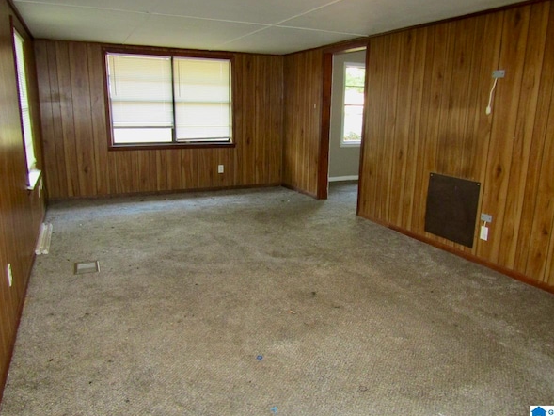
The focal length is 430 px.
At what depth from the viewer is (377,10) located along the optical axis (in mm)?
3541

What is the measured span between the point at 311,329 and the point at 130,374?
1.08 metres

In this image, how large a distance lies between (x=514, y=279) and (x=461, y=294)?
0.62 meters

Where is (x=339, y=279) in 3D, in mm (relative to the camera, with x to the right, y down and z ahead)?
(503, 574, 3441)

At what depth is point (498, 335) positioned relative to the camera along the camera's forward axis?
262cm

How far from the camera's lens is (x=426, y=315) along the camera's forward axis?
2868 millimetres

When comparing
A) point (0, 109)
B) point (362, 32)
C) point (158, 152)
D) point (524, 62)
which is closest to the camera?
point (0, 109)

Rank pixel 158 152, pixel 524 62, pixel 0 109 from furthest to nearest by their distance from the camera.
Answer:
pixel 158 152
pixel 524 62
pixel 0 109

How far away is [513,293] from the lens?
3.22 m

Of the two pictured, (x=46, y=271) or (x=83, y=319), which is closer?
(x=83, y=319)

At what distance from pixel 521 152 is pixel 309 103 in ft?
11.4

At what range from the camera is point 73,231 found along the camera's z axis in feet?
15.1

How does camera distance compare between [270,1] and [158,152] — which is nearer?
[270,1]

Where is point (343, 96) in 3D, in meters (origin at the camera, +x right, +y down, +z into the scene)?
(1.18, -1.97, 7.45)

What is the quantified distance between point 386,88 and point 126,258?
3245 millimetres

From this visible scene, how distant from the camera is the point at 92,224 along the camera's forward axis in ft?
15.9

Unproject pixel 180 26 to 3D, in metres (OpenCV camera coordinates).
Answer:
(-1.03, -1.93, 4.52)

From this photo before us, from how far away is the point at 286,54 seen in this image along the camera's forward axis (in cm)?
671

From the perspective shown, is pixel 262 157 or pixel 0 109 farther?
pixel 262 157

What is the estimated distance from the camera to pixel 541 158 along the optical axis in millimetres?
3204

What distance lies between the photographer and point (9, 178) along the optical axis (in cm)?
281

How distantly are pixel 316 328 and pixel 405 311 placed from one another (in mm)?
682

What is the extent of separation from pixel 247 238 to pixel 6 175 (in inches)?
90.1
